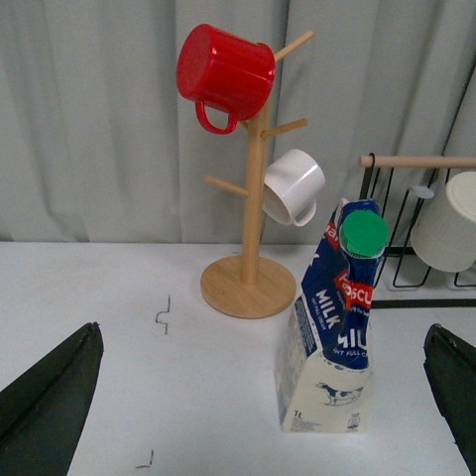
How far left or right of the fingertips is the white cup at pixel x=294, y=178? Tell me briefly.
0.077 m right, more or less.
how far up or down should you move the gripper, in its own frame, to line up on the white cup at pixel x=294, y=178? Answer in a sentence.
Shift 0.094 m down.
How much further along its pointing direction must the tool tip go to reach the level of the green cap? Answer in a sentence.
The green cap is 0.150 m ahead.
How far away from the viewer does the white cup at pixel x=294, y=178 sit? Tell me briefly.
Somewhere near 0.456 m.
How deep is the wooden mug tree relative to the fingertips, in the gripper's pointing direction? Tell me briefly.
0.340 m in the pointing direction.
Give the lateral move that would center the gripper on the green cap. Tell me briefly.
Something like 0.086 m right.
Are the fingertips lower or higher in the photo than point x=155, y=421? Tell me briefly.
The fingertips are higher in the photo.
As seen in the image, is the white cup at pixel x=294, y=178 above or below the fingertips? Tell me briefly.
In the image, the white cup at pixel x=294, y=178 is above the fingertips.
